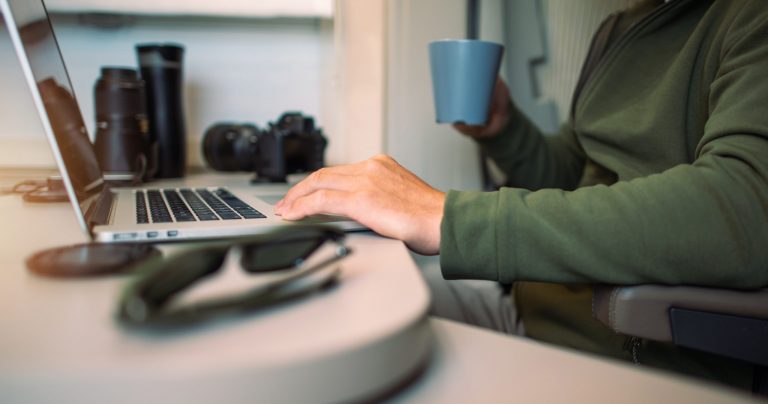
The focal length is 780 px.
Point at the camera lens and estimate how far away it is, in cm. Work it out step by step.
Position in the image: (121, 122)
Endpoints: (117, 67), (124, 174)
Apparent span = sqrt((124 - 117)**2 + (174 - 67)**2) = 107 px
Physical span ~ 14.5 cm
Depth = focal length * physical span / apparent span = 780 * 14.5 / 107 = 105.7 cm
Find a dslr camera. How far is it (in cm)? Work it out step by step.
Position in the image: (266, 147)
Endpoints: (203, 149), (327, 143)
Apparent span = sqrt((327 - 203)**2 + (149 - 143)**2) = 124 px
Physical span ~ 17.5 cm
Depth = focal length * physical span / apparent span = 780 * 17.5 / 124 = 110.1 cm
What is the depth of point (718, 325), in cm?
63.5
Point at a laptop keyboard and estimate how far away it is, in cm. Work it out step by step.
Position in the image: (191, 206)
Endpoints: (136, 204), (265, 216)
Apparent span = sqrt((265 - 136)**2 + (216 - 204)**2) = 130 px
Physical span ~ 13.3 cm
Depth = focal length * physical span / apparent span = 780 * 13.3 / 130 = 79.8 cm
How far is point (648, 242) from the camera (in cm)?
64.4
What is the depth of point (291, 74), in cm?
135.9
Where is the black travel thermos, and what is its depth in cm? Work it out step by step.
Position in the image: (165, 105)
Endpoints: (158, 44), (173, 177)
Apparent span = sqrt((173 - 158)**2 + (177 - 44)**2) = 134 px
Physical span ~ 19.9 cm
Depth = focal length * physical span / apparent span = 780 * 19.9 / 134 = 115.8 cm
